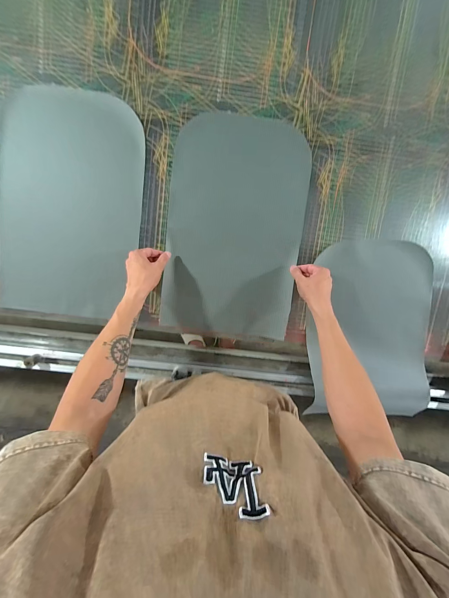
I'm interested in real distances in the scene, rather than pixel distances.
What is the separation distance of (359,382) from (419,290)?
389 mm

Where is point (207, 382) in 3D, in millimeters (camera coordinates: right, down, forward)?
(-35, 171, 521)

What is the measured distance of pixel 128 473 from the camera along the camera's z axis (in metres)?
0.27

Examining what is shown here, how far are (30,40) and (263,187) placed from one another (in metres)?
0.58

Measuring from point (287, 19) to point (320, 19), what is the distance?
74 mm

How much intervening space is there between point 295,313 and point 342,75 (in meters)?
0.56

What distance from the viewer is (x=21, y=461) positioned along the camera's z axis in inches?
11.24

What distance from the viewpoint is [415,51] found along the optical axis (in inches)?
22.82

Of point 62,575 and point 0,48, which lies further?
point 0,48

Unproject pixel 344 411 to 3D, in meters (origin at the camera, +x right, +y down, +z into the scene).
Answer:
(0.199, 0.188, 0.424)

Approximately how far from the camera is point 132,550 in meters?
0.19

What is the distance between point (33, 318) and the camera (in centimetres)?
64.1

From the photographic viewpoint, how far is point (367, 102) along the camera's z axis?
59.5 centimetres

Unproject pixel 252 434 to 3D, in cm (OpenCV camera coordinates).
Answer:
(3.7, 18.4, 34.4)

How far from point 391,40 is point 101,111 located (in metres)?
0.67

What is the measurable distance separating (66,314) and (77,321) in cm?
3.0

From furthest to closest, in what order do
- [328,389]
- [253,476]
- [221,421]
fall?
[328,389], [221,421], [253,476]

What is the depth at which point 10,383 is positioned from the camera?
1.55m

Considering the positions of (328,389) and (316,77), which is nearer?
(328,389)

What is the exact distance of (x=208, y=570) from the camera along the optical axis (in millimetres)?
179

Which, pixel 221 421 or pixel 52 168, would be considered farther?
pixel 52 168

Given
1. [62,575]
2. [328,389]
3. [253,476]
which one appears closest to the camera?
[62,575]

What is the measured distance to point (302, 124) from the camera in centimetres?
59.1
